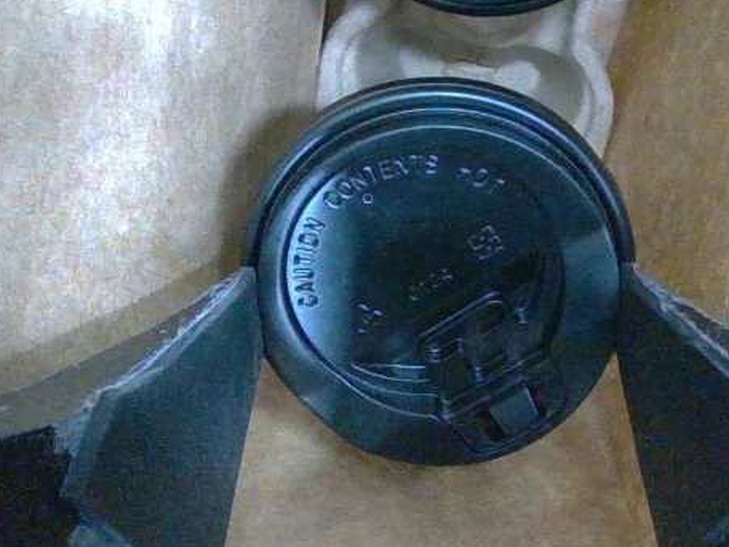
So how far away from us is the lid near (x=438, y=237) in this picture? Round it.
0.14 metres

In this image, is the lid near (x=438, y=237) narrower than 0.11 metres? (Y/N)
Y

